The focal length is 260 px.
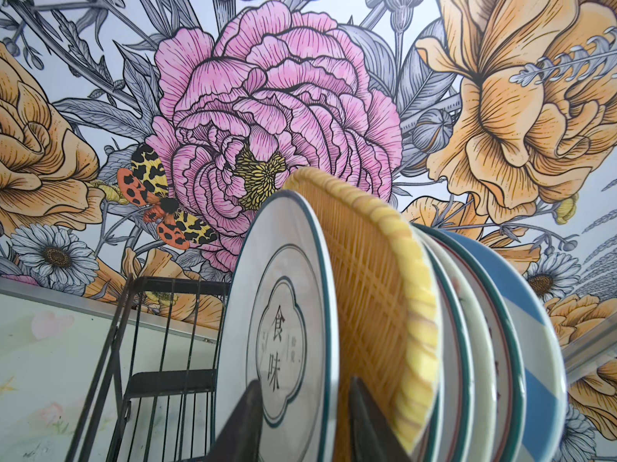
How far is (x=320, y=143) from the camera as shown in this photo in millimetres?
349

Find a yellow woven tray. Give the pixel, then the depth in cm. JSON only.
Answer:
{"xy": [376, 280], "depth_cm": 10.4}

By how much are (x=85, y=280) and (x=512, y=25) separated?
700mm

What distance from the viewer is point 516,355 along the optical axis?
0.134 metres

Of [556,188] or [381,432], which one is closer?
[381,432]

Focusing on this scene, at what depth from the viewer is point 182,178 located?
36.7 centimetres

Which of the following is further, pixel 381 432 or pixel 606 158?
pixel 606 158

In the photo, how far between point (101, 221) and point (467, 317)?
48.4cm

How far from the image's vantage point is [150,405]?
1.149ft

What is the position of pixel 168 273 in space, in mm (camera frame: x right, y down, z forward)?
(-246, 72, 448)

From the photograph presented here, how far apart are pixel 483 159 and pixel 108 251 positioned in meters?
0.586

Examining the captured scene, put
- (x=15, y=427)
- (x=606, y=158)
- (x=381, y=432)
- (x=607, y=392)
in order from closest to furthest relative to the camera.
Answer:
(x=381, y=432) → (x=15, y=427) → (x=606, y=158) → (x=607, y=392)

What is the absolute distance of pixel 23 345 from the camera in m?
0.364

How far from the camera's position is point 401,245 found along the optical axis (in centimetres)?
9.6

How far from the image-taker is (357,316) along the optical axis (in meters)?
0.109

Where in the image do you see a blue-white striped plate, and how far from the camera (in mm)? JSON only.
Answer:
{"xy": [536, 340], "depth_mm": 156}

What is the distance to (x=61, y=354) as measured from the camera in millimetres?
371

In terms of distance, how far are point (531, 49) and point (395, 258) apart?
0.363 meters

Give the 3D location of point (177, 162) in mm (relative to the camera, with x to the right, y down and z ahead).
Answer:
(-180, -86, 357)
